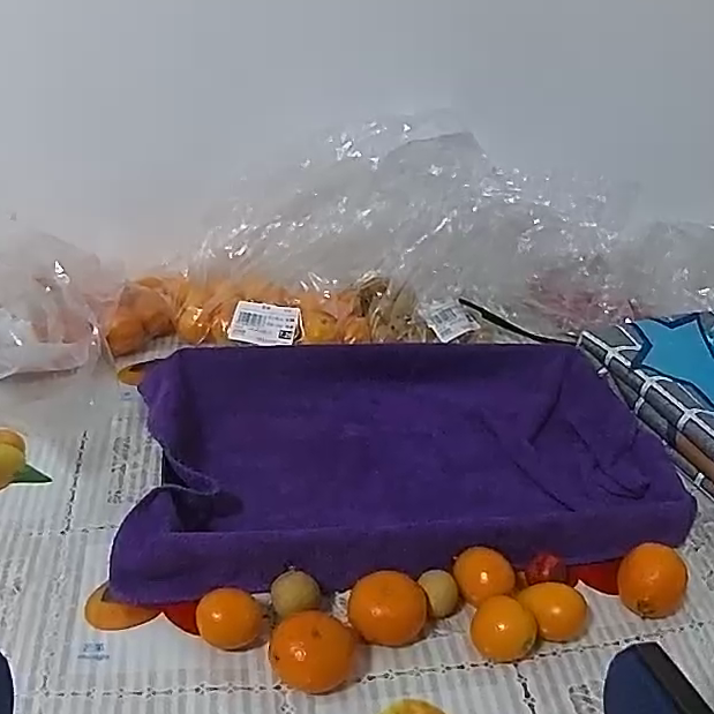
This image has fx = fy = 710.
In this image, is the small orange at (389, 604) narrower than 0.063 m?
yes
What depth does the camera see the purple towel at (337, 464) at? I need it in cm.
That's 47.5 cm.
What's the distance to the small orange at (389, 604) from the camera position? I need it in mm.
About 350 mm from the camera.
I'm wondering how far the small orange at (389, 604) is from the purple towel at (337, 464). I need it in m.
0.144 m or so.
